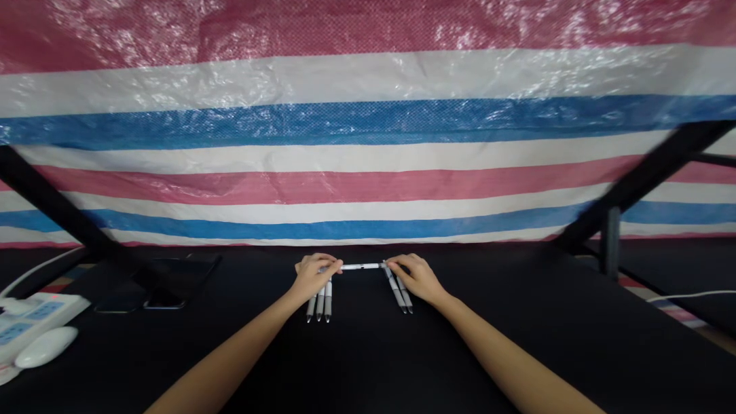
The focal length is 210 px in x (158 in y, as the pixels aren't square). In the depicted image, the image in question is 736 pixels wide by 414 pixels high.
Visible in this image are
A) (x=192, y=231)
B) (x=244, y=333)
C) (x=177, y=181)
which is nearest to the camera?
(x=244, y=333)

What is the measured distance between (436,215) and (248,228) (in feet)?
1.222

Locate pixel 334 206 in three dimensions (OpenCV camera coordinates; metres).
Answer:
(-0.062, 0.000, 0.383)

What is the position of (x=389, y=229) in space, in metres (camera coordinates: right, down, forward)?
(0.041, 0.063, 0.455)

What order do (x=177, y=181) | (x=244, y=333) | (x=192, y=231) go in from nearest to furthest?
(x=244, y=333), (x=177, y=181), (x=192, y=231)

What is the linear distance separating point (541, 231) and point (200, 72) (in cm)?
76.1

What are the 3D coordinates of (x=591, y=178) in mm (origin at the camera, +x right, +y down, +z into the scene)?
(412, -69, 491)

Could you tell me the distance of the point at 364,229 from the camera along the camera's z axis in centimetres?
44.4

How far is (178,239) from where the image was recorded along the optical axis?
0.424 metres

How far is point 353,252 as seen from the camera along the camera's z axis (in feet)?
1.724

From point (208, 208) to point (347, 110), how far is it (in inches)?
12.34

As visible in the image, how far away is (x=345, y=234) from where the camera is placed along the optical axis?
449 millimetres

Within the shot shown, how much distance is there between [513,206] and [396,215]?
24.4 centimetres

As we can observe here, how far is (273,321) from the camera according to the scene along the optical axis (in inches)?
11.17

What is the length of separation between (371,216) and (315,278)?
18.0 cm

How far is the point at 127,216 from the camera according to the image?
0.372m

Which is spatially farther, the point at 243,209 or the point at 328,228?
the point at 328,228

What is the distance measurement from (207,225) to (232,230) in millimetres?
51

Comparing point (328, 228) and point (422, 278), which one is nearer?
point (422, 278)

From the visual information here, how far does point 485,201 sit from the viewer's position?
0.458 metres

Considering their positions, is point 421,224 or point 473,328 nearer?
point 473,328

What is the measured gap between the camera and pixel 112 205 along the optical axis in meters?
0.345

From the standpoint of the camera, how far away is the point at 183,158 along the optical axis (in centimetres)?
31.2
